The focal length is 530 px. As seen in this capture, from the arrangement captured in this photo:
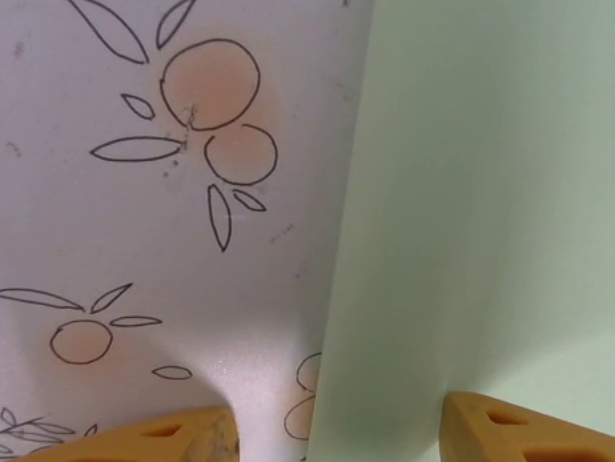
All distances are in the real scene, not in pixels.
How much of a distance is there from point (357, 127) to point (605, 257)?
0.183 feet

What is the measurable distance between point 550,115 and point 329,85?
36 millimetres

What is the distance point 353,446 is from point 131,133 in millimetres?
71

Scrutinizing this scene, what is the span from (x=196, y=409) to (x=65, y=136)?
48 mm

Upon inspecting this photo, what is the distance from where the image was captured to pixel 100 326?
0.08 meters

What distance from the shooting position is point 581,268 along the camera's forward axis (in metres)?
0.09

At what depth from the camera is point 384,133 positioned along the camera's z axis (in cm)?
7.4

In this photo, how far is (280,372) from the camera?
89 millimetres

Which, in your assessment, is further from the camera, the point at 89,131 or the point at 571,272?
the point at 571,272

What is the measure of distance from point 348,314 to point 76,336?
4.2 cm

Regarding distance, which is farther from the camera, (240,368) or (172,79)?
(240,368)

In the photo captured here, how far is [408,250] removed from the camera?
0.08 meters

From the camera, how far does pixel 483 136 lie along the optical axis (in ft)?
0.26

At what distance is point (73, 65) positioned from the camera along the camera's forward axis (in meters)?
0.06

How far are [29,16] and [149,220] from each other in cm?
2.8

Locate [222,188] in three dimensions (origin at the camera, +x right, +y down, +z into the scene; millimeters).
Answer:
(-12, -6, 73)

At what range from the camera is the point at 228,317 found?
0.08 metres

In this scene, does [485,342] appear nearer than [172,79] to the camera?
No

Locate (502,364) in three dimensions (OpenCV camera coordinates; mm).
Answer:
(38, 26, 100)

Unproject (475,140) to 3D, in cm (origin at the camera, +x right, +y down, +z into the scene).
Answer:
(2.5, -1.4, 7.8)

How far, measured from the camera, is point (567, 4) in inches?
2.84
